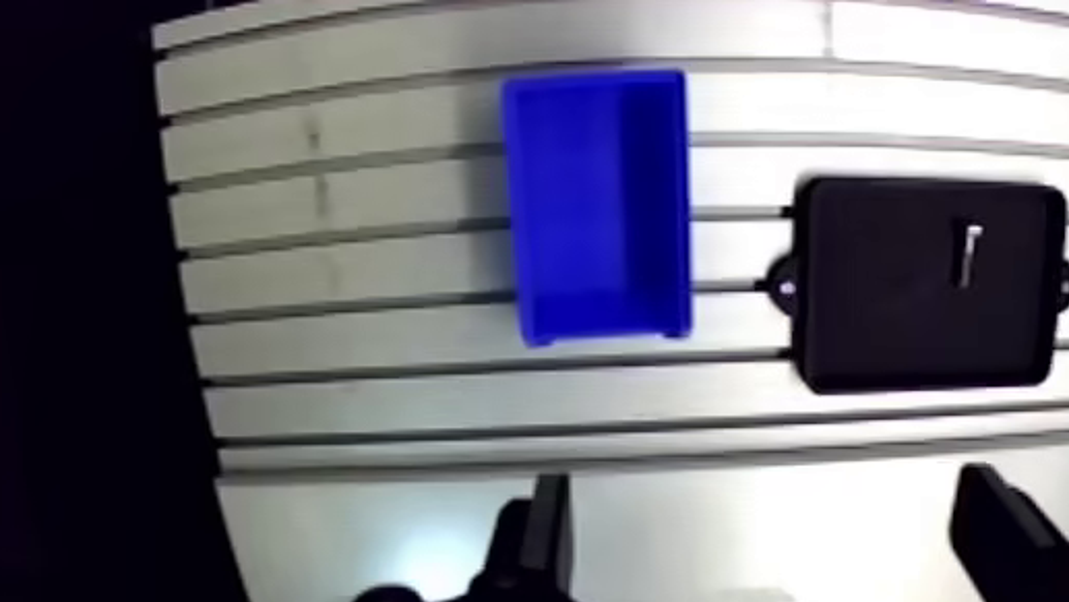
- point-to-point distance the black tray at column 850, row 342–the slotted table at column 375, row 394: 339 mm
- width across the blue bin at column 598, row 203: 102 mm
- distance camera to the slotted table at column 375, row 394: 551 mm
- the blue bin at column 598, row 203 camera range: 505 mm
